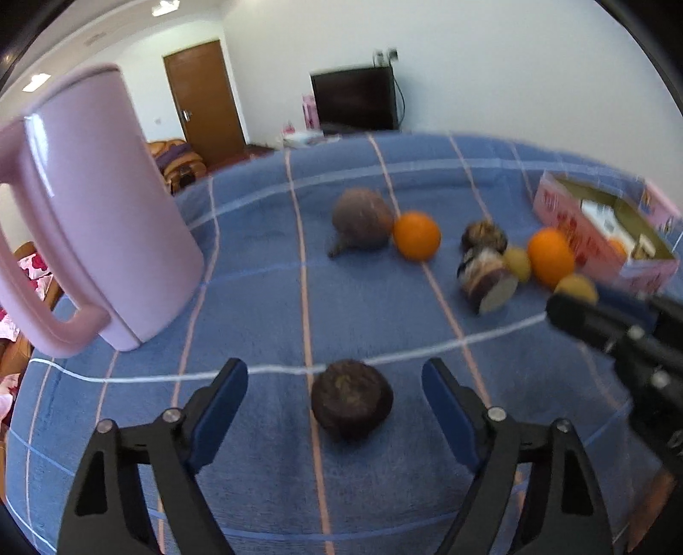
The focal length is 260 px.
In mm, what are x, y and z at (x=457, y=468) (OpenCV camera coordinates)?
(59, 83, 92)

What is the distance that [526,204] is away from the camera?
228 mm

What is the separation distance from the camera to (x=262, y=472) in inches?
4.03

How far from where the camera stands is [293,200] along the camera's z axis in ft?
0.78

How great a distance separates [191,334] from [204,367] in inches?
1.40

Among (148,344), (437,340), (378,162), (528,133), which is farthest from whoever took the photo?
(528,133)

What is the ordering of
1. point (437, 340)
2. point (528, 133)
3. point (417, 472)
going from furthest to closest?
point (528, 133) → point (437, 340) → point (417, 472)

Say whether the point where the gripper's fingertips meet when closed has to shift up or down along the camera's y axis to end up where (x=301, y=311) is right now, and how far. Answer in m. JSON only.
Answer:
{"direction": "up", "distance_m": 0.022}

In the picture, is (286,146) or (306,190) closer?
(306,190)

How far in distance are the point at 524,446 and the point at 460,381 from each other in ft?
0.24

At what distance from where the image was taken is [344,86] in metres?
1.32

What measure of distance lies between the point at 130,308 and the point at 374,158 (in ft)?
0.84

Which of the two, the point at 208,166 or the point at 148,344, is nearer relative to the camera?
the point at 148,344

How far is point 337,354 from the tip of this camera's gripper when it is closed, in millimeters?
17

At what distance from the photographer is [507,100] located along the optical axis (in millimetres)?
750

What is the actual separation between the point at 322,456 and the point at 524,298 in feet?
0.56

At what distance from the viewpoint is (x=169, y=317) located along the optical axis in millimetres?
184

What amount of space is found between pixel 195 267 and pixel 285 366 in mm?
137

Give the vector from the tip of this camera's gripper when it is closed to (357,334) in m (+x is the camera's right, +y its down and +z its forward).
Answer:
(0.014, -0.010, 0.025)

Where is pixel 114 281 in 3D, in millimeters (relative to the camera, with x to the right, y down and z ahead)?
(-157, -8, 139)

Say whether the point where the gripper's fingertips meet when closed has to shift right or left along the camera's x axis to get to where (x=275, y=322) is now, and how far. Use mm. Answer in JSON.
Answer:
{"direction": "left", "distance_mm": 38}

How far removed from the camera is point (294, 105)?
2.13 m

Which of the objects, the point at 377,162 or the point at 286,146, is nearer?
the point at 377,162

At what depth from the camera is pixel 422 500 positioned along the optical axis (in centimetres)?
8.5

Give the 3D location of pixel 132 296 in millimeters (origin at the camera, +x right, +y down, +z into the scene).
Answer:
(-151, 3, 154)

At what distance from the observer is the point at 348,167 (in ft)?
0.77

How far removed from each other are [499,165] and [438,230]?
0.15 metres
